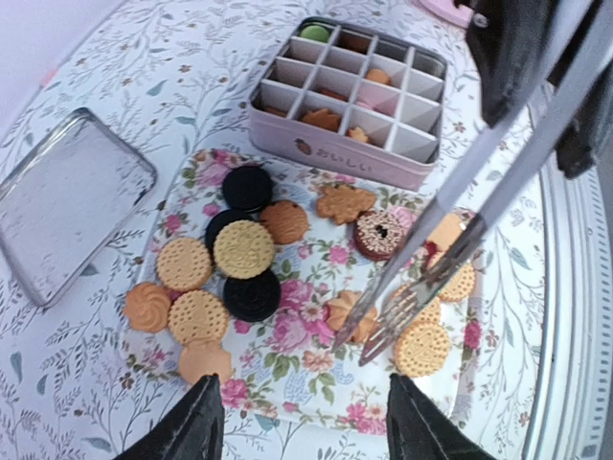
Give me the range from the camera to the spot at (192, 237). I need it in cm.
about 27.7 cm
what is the distance from camera to the spot at (76, 92) minus the distance to the spot at (142, 360)
I need it in cm.
about 11.7 cm
Find the depth of the spot at (331, 154). I need it in cm.
about 29.0 cm
Let me know the depth of the spot at (330, 153). I need it in cm.
about 28.9 cm
Judge whether the spot at (532, 343) lies more than 10 cm away from the camera. Reply YES or NO.
YES
